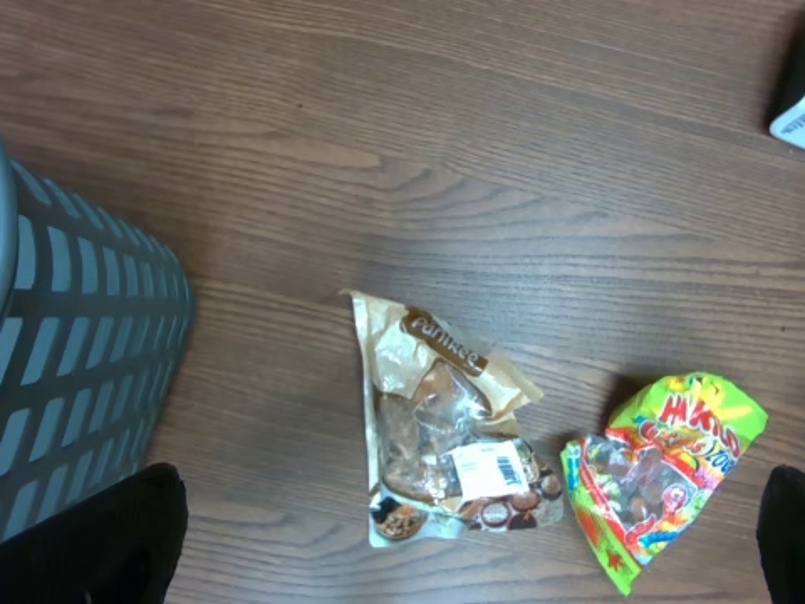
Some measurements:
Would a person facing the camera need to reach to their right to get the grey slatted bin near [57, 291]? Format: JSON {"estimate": "yes"}
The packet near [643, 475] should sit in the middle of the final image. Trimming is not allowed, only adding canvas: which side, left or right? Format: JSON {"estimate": "right"}
